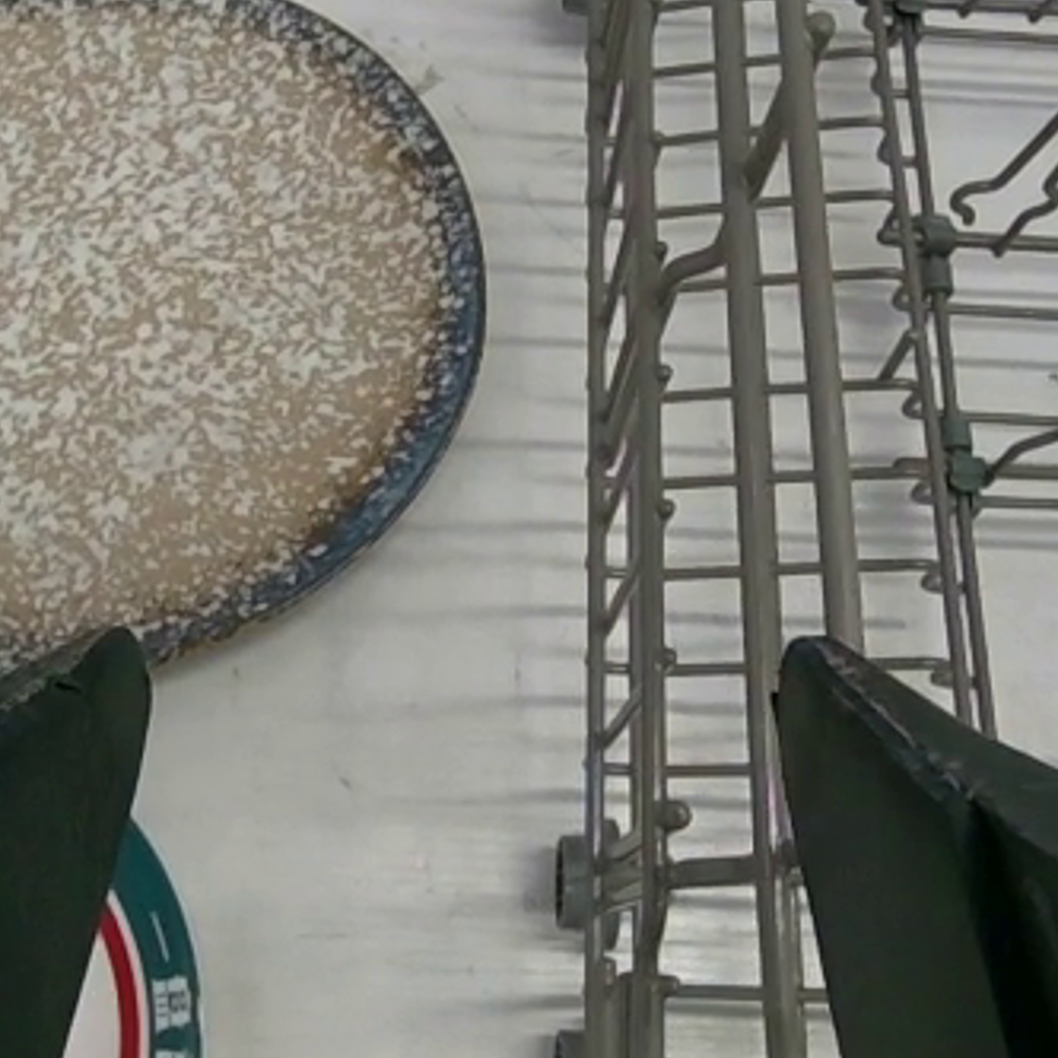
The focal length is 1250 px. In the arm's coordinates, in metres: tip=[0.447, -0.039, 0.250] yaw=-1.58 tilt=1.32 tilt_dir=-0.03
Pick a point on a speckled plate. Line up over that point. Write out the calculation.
Speckled plate: pixel (61, 319)
Spot straight below the gripper: (421, 913)
Gap right in the image ≈ -0.128 m
Gap up in the image ≈ 0.189 m
Image right, in the arm's axes = (cos(yaw), sin(yaw)) = (cos(-1.58), sin(-1.58)) = (-0.009, -1.000)
Image up, in the arm's axes = (-sin(yaw), cos(yaw)) = (1.000, -0.009)
Move = gap right × image right + gap up × image up = -0.128 × (-0.009, -1.000) + 0.189 × (1.000, -0.009) = (0.190, 0.126) m
New position = tip + move = (0.447, -0.039) + (0.190, 0.126) = (0.637, 0.087) m
Length of the move = √(0.190² + 0.126²) = 0.228 m
Lined up to begin with (within 0.02 m)? 0.228 ≥ 0.02, so no
